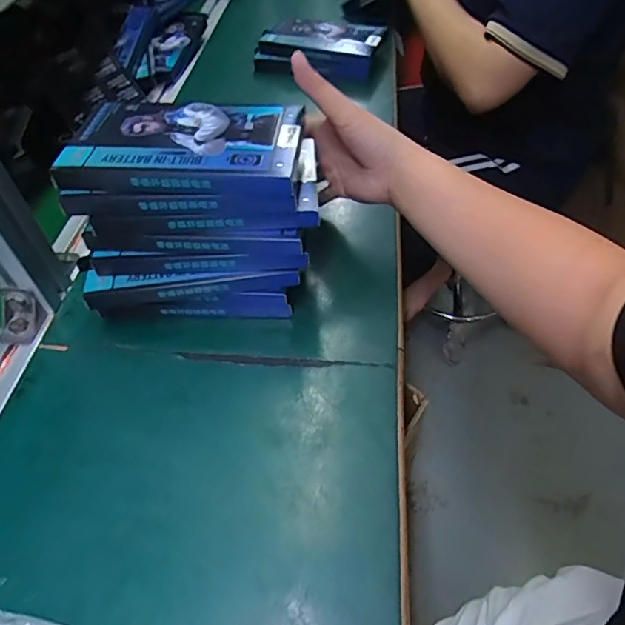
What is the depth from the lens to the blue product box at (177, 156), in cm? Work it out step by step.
Edge pixels: (56, 158), (297, 164)
Physical size parallel to the image plane: about 17.8 cm
Size in pixels = sqrt((297 - 56)^2 + (164 - 158)^2) = 241 px
Focal length: about 490 px
Distance from the camera = focal length * physical size / size in pixels = 490 * 17.8 / 241 = 36.2 cm
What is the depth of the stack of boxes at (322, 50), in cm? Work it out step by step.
Edge pixels: (258, 42), (375, 55)
Physical size parallel to the image plane: about 17.1 cm
Size in pixels = sqrt((375 - 258)^2 + (55 - 42)^2) = 118 px
Distance from the camera = focal length * physical size / size in pixels = 490 * 17.1 / 118 = 71.0 cm
